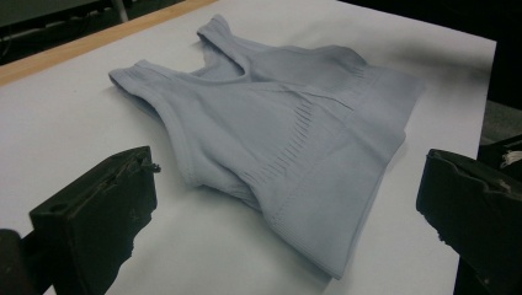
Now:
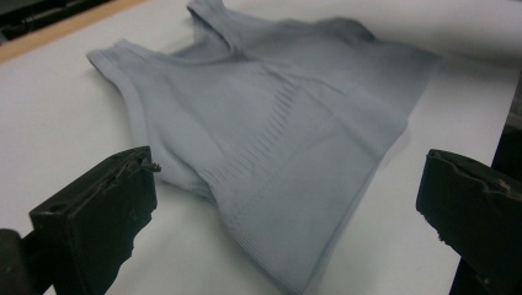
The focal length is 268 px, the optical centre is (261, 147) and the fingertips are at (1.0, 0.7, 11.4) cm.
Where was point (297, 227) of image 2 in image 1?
[328, 221]
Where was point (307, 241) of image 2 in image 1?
[337, 233]
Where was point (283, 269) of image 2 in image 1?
[323, 256]
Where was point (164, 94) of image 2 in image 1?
[196, 108]
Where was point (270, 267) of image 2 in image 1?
[311, 254]
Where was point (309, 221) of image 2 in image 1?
[337, 216]
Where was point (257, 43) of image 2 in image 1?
[267, 66]
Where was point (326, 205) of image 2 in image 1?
[348, 203]
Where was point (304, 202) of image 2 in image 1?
[331, 200]
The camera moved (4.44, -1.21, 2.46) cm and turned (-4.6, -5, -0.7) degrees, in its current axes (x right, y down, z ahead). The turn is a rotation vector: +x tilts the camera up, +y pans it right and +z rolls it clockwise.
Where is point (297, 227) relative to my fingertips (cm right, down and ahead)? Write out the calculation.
Match in image 1: (328, 221)
Lens distortion: small
Without the rotation = (328, 221) rotated by (4.6, 5, 0.7) degrees = (351, 201)
Disparity in x = 351 - 297 = 54 px
Pixels from centre = 351 - 261 = 90 px
Depth = (focal length * move right - pixels from centre * move ahead) / disparity = (268 * 4.44 - 90 * 2.46) / 54 = (1189.92 - 221.4) / 54 = 968.52 / 54 = 17.9 cm
Right of the camera = (x - centre x) * depth / focal length = (297 - 261) * 17.9 / 268 = 2.4 cm
Down from the camera = (y - centre y) * depth / focal length = (227 - 147) * 17.9 / 268 = 5.3 cm
Offset = (right, down, depth) - fingertips = (2.4, 5.3, 17.9) - (1.0, 0.7, 11.4) = (1.4, 4.6, 6.5) cm
Between the fingers? no
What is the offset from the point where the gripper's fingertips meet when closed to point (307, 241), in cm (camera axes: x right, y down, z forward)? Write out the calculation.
Match in image 1: (337, 233)
Lens distortion: small
Without the rotation = (337, 233) rotated by (4.6, 5, 0.7) degrees = (360, 213)
Disparity in x = 360 - 307 = 53 px
Pixels from centre = 360 - 261 = 99 px
Depth = (focal length * move right - pixels from centre * move ahead) / disparity = (268 * 4.44 - 99 * 2.46) / 53 = (1189.92 - 243.54) / 53 = 946.38 / 53 = 17.9 cm
Right of the camera = (x - centre x) * depth / focal length = (307 - 261) * 17.9 / 268 = 3.1 cm
Down from the camera = (y - centre y) * depth / focal length = (241 - 147) * 17.9 / 268 = 6.3 cm
Offset = (right, down, depth) - fingertips = (3.1, 6.3, 17.9) - (1.0, 0.7, 11.4) = (2.1, 5.6, 6.5) cm
Between the fingers? no
